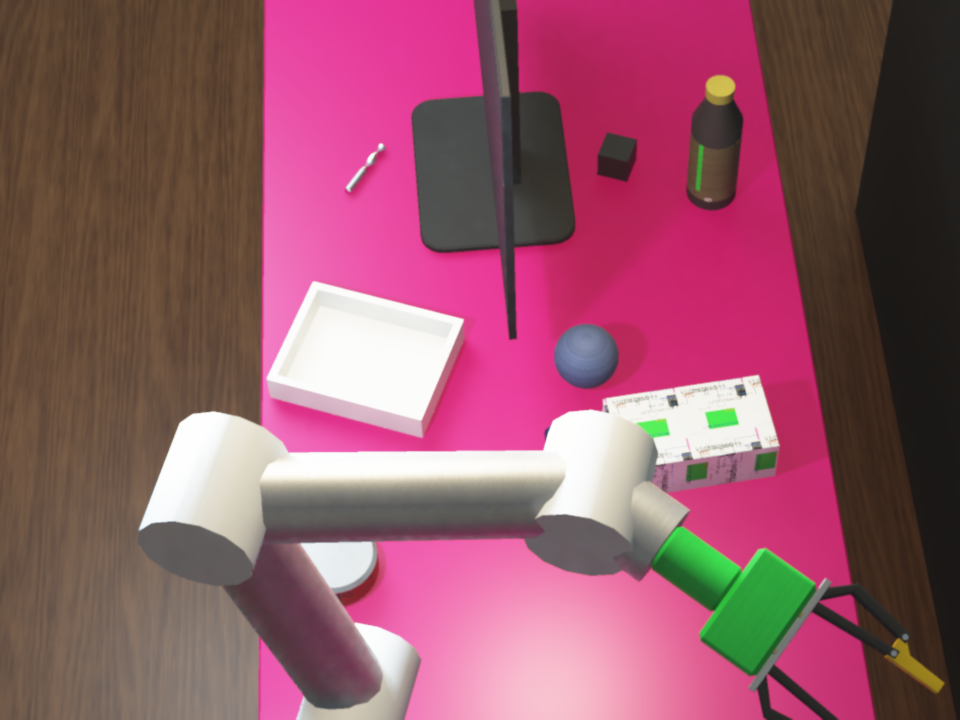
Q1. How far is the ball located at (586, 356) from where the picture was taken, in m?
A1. 2.16 metres

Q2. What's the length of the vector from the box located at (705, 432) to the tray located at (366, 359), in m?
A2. 0.37 metres

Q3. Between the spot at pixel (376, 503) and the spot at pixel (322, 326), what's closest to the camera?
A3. The spot at pixel (376, 503)

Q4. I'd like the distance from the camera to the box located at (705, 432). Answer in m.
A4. 2.11 metres

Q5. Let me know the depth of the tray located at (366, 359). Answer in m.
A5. 2.24 metres

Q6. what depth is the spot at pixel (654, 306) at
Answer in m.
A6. 2.27 metres

